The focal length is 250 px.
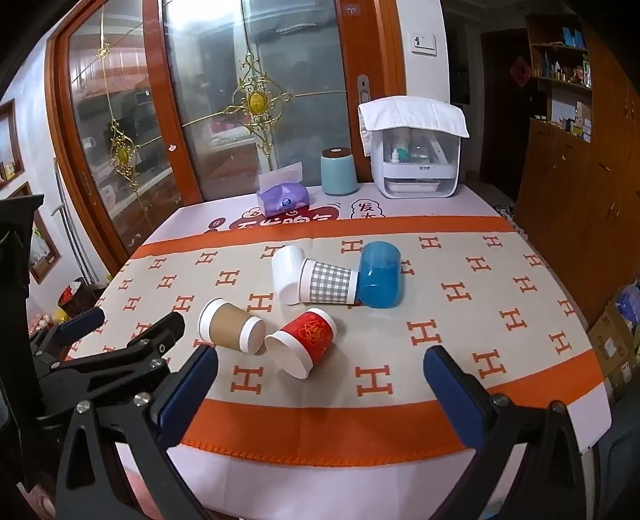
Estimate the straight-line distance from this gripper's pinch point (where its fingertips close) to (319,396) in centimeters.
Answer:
19.2

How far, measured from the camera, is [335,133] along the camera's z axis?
28.66 inches

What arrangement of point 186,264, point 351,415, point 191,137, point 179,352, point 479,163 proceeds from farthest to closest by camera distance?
point 479,163
point 191,137
point 186,264
point 179,352
point 351,415

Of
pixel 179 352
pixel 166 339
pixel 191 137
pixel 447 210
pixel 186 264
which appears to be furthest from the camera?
pixel 191 137

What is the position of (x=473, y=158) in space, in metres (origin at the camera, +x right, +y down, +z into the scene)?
(2.165, -1.656, 2.680)

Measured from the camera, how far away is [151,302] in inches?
17.65

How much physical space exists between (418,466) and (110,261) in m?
1.614

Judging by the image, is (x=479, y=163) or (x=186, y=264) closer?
(x=186, y=264)

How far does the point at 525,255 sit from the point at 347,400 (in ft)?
1.689

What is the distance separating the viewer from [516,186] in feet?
6.706

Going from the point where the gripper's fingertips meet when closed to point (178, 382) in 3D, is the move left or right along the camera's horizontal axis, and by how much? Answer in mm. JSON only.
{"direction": "left", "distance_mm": 56}

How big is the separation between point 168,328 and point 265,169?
0.813 meters

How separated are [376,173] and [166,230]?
71.9 centimetres

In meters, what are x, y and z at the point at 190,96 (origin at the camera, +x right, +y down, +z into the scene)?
(-0.462, -0.636, 0.601)

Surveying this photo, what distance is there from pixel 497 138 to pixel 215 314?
3.590 meters

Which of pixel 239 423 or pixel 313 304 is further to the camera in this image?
pixel 313 304

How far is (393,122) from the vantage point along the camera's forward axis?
1.645 ft

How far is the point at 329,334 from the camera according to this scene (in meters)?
0.312

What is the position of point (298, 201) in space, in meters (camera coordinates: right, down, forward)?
(-0.062, -0.208, 0.662)

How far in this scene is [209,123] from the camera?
0.680m

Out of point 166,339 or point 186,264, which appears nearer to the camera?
point 166,339

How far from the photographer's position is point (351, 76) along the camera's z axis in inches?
22.69

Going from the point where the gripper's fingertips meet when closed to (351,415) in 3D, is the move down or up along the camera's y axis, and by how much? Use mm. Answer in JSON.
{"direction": "down", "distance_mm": 132}

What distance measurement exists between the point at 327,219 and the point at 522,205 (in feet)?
6.893

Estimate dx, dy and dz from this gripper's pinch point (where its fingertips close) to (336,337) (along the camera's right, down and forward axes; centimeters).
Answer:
(2.2, 5.3, 22.0)

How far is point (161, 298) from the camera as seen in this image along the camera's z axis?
0.454m

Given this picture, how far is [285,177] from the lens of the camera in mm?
635
